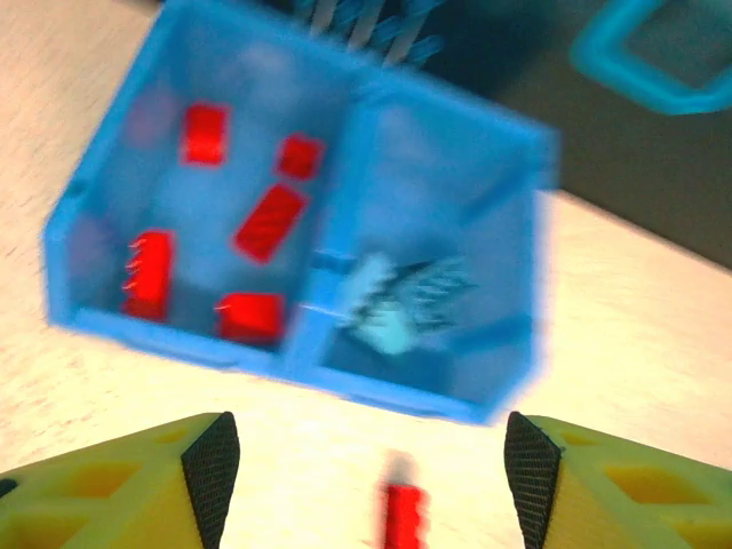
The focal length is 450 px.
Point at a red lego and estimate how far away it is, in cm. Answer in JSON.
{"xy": [276, 214], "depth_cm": 36.3}
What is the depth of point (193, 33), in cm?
31.9
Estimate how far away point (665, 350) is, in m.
0.482
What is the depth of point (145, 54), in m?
0.278
